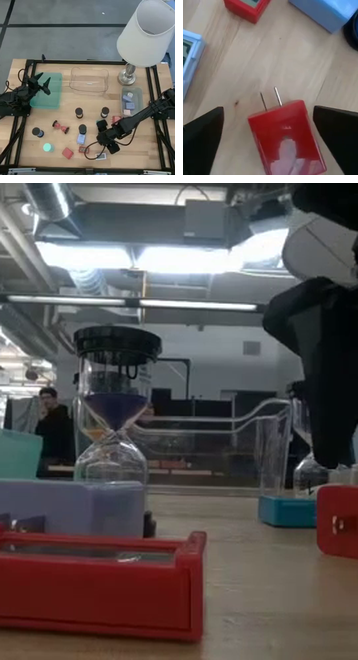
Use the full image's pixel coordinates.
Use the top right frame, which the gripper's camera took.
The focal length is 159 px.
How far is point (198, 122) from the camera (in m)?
0.08
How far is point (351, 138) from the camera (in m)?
0.07
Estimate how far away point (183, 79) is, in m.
0.14
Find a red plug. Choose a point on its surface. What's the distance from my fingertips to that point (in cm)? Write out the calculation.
Where the fingertips would meet: pixel (270, 113), depth ≈ 10.9 cm
Red plug: pixel (287, 137), depth ≈ 11.6 cm
Ahead = object depth - fingertip depth = 11.6 - 10.9 = 0.7 cm
Right of the fingertips ≈ 1.3 cm
Down from the fingertips ≈ 1.9 cm
Total distance = sqrt(ahead^2 + right^2 + down^2) = sqrt(0.7^2 + 1.3^2 + 1.9^2) = 2.4 cm
